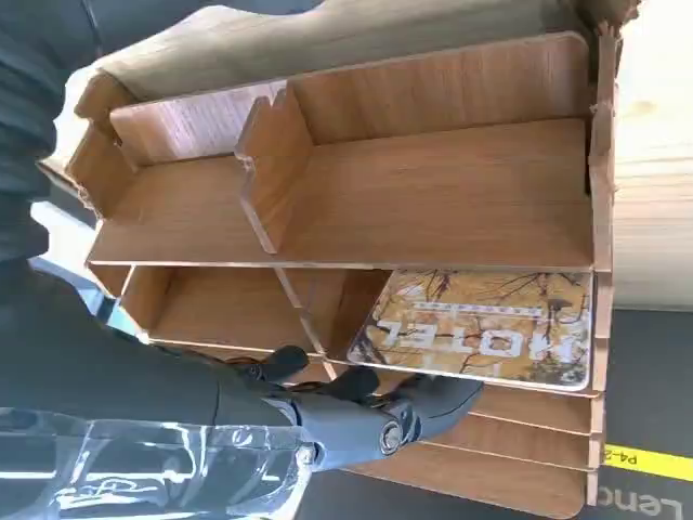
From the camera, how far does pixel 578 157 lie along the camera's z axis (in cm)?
12.6

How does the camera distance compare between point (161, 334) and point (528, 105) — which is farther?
point (161, 334)

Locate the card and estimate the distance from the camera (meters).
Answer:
[479,326], 0.107 meters

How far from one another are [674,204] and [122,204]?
243 mm

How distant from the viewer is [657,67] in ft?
0.469

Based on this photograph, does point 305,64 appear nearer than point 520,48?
No

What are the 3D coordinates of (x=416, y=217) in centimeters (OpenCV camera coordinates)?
(2.1, -1.3, 13.8)

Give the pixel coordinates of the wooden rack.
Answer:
(426, 195)

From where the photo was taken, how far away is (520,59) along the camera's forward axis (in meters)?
0.127

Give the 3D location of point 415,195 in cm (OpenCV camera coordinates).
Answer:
(2.1, -2.0, 14.3)

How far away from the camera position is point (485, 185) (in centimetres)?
13.4

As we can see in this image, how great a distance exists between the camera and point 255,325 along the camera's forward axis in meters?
0.204

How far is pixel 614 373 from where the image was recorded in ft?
0.892

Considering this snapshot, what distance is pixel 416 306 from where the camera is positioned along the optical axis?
4.70 inches

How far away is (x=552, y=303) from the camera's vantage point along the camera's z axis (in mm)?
107

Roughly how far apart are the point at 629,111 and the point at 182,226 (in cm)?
16.9

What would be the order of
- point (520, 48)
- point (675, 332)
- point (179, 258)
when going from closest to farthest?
point (520, 48) < point (179, 258) < point (675, 332)

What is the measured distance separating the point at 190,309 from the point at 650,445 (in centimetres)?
24.5

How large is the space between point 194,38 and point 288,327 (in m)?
0.117
